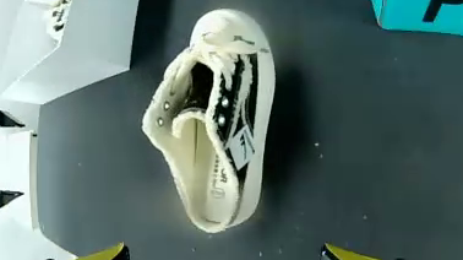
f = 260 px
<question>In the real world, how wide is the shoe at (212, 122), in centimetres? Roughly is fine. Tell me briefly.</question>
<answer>Measured across, the shoe at (212, 122) comes to 13cm.</answer>
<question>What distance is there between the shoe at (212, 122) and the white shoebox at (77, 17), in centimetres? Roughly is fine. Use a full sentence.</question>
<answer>Measured point to point, the shoe at (212, 122) and the white shoebox at (77, 17) are 28cm apart.</answer>
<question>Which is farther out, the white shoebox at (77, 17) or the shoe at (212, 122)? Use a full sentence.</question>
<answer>Of the white shoebox at (77, 17) and the shoe at (212, 122), the one with the larger depth is the white shoebox.</answer>
